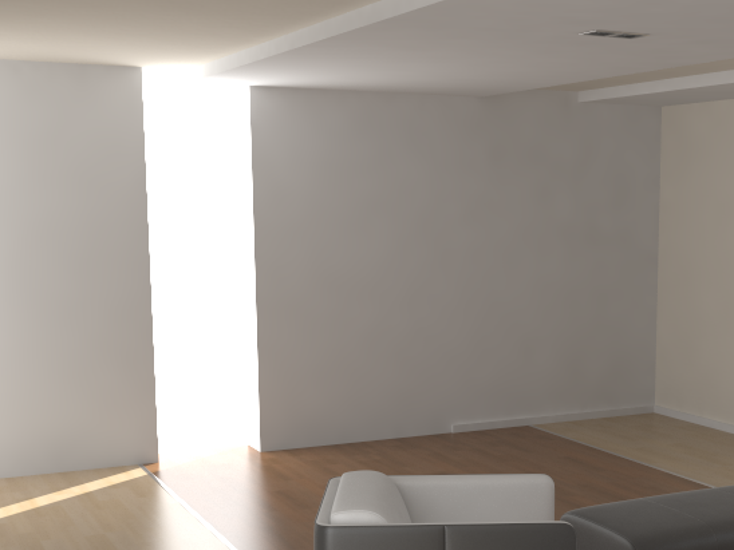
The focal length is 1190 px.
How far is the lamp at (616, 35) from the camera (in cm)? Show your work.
Edge pixels: (582, 32), (644, 37)
True span ≈ 28.4 cm
Span in the image = √((644 − 582)² + (37 − 32)²) = 62 px
Depth = focal length × true span / span in the image = 1190 × 28.4 / 62 = 545.1 cm
